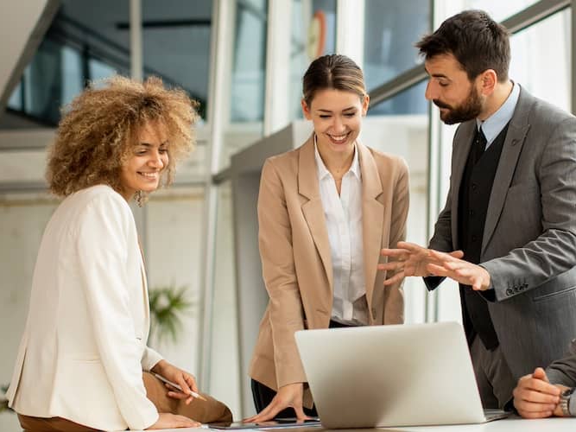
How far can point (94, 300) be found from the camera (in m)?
2.20

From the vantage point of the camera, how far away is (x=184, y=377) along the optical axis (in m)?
2.57

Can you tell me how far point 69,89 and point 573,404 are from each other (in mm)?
9979

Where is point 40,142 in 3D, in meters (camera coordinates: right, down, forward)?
(-2.82, -0.84, 11.45)

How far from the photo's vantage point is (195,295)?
1076 centimetres

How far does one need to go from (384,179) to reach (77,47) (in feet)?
29.8

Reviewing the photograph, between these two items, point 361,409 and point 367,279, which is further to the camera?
point 367,279

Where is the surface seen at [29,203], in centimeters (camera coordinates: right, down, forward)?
(-293, -14, 1143)

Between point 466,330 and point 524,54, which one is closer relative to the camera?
point 466,330

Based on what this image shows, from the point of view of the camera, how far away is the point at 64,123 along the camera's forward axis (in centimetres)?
258

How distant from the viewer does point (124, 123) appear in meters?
2.51

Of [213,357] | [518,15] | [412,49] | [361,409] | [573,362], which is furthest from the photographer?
[213,357]

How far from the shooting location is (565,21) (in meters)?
4.21

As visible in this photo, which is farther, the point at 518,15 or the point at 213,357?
the point at 213,357

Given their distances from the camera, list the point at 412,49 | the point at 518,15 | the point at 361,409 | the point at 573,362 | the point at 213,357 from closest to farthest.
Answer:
the point at 361,409 → the point at 573,362 → the point at 518,15 → the point at 412,49 → the point at 213,357

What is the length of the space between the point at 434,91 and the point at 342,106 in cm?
26

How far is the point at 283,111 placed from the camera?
334 inches

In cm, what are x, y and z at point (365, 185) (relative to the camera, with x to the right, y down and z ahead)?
(22, -9, 285)

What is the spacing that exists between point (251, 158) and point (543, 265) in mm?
5296

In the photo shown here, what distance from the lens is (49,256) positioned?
2.29 meters

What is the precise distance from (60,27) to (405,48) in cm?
630

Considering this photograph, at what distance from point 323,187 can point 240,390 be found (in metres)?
5.41

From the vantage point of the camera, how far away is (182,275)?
10906 millimetres
